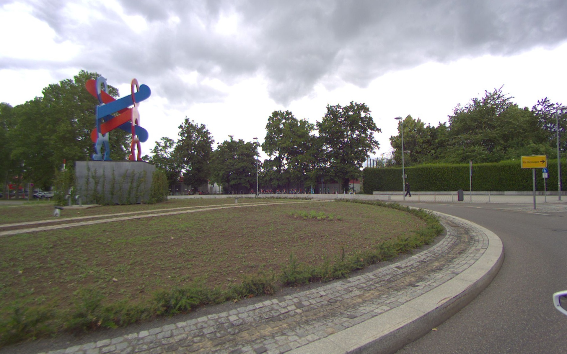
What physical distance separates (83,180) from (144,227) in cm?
1084

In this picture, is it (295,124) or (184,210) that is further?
(295,124)

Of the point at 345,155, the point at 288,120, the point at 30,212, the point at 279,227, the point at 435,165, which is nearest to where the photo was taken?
the point at 279,227

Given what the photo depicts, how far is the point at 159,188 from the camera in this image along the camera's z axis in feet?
57.6

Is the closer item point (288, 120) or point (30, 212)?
point (30, 212)

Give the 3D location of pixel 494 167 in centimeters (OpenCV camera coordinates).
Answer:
(2632, -138, 3658)

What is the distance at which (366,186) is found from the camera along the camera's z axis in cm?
4433

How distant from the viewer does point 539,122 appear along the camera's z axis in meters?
38.7

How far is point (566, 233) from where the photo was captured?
9394mm

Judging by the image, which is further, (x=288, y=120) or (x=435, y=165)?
(x=288, y=120)

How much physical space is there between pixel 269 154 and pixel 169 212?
4175 centimetres

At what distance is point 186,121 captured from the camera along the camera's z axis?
6398 centimetres

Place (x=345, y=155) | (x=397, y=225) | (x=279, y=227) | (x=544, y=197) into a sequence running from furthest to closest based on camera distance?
(x=345, y=155), (x=544, y=197), (x=397, y=225), (x=279, y=227)

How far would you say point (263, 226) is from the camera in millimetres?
8321

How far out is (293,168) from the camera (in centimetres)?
4914

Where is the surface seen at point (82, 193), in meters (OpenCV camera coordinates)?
(-11.03, 0.76, 15.81)

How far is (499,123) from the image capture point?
135ft

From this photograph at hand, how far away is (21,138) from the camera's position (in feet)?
161

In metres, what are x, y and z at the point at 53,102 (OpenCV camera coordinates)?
(-36.32, -11.47, 45.42)

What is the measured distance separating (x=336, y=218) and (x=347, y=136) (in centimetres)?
3826

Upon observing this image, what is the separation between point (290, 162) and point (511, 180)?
3016cm

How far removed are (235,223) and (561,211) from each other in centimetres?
1928

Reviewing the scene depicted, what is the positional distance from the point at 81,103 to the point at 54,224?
48829 millimetres
